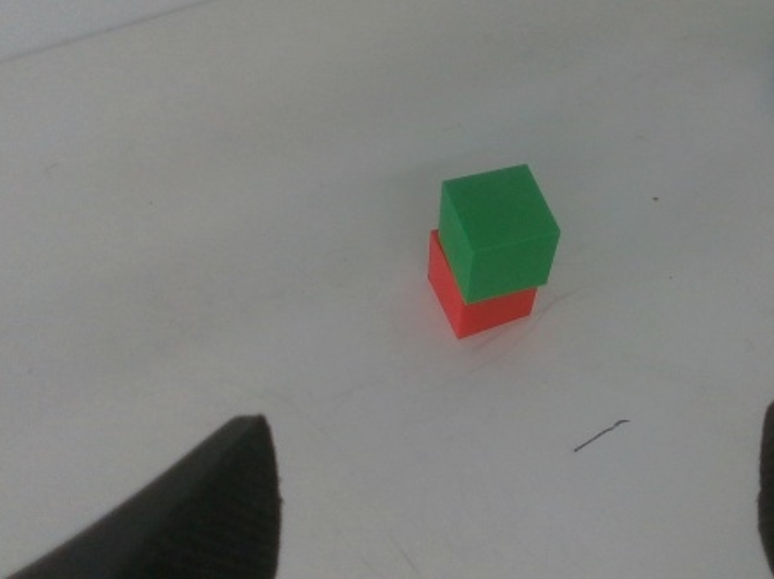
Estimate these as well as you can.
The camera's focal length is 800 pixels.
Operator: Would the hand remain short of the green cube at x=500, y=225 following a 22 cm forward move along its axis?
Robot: yep
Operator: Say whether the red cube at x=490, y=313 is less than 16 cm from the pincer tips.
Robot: nope
